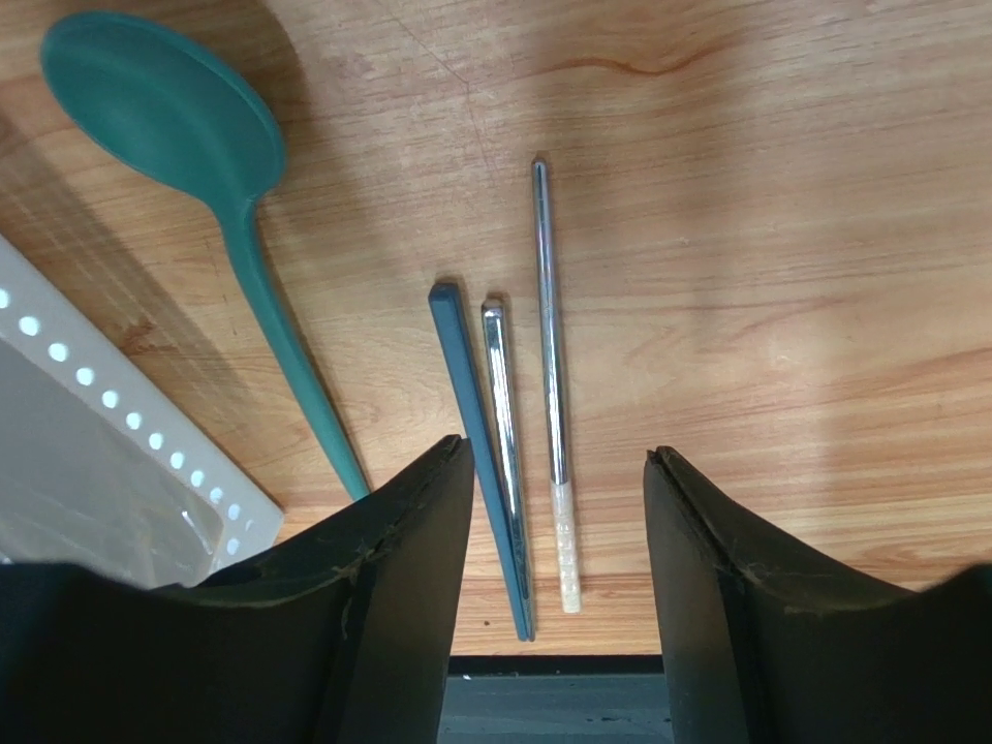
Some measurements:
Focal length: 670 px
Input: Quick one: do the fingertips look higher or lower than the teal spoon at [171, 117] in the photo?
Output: lower
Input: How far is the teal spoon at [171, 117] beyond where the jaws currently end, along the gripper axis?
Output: 3.9 cm
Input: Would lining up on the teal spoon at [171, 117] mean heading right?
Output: nope
